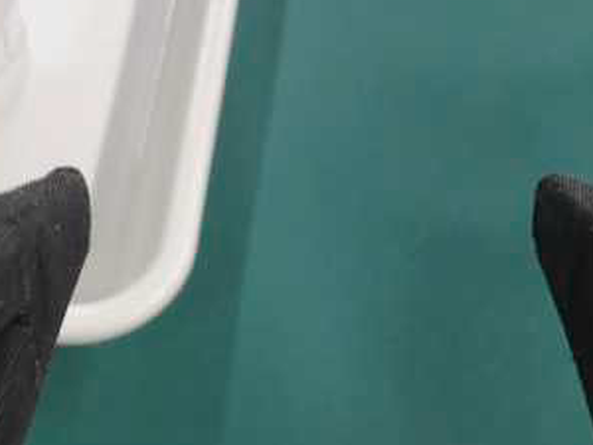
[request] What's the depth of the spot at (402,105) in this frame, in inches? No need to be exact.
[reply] 17
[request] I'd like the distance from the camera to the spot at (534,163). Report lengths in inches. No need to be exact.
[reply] 17
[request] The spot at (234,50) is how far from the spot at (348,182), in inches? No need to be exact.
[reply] 3
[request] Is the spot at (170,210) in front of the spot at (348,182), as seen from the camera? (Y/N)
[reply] Y.
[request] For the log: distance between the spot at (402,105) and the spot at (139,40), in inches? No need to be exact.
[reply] 4
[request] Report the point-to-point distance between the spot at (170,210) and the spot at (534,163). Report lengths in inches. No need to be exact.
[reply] 5
